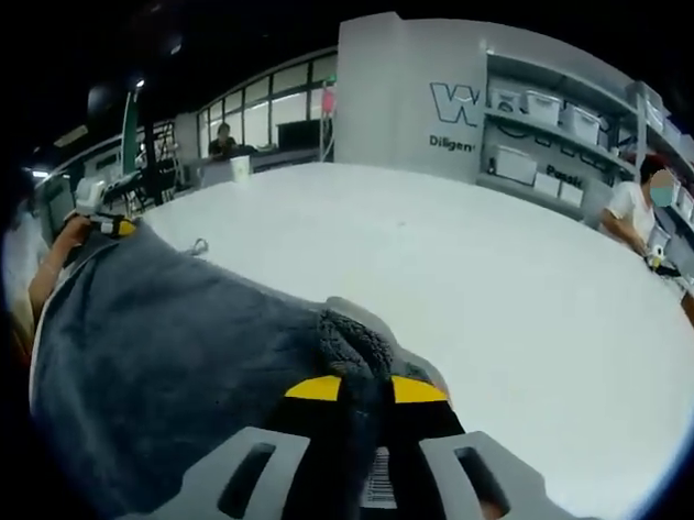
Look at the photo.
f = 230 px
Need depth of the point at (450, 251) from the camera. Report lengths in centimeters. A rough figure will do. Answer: Roughly 27 centimeters.
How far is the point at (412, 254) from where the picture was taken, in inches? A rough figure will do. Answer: Roughly 10 inches.
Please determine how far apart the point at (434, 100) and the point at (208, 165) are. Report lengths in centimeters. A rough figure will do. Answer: Roughly 273 centimeters.
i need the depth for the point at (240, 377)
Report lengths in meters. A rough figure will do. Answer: Roughly 0.11 meters.
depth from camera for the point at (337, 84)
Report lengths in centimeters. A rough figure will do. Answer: Roughly 228 centimeters.
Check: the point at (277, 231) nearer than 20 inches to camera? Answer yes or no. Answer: Yes.
